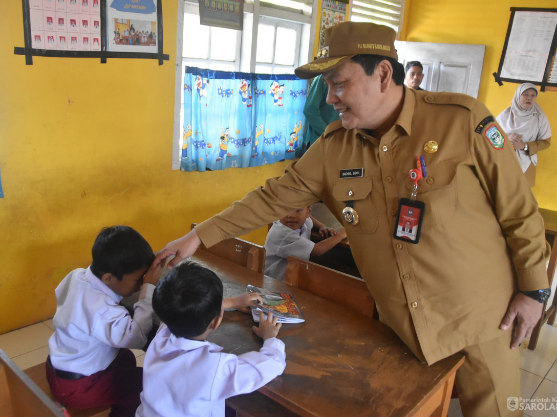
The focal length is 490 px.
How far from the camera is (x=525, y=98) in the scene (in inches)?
184

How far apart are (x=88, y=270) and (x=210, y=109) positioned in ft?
6.94

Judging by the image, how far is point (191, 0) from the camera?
339cm

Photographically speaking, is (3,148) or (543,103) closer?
(3,148)

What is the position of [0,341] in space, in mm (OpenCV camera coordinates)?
(-1608, 772, 2800)

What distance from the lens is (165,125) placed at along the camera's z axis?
136 inches

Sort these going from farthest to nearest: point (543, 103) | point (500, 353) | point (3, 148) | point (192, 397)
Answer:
point (543, 103) > point (3, 148) > point (500, 353) > point (192, 397)

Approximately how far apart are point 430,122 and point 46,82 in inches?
88.4

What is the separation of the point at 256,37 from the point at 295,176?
2539 mm

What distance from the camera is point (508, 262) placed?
1.49 meters

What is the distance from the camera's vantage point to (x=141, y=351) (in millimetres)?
2771

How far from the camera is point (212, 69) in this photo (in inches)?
148

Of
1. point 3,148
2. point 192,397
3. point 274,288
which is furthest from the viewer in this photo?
point 3,148

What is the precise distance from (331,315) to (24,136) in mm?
2040

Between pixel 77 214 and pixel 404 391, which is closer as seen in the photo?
pixel 404 391

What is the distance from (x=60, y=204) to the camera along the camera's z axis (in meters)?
2.98

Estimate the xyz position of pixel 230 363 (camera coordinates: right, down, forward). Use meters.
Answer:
(-0.13, 0.42, 1.32)

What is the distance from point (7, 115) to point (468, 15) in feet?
16.3

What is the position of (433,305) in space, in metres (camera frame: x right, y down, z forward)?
(0.47, 0.30, 1.47)

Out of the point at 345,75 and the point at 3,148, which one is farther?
the point at 3,148

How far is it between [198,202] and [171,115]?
743 mm

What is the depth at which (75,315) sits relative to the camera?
5.34ft

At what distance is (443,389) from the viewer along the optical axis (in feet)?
4.95
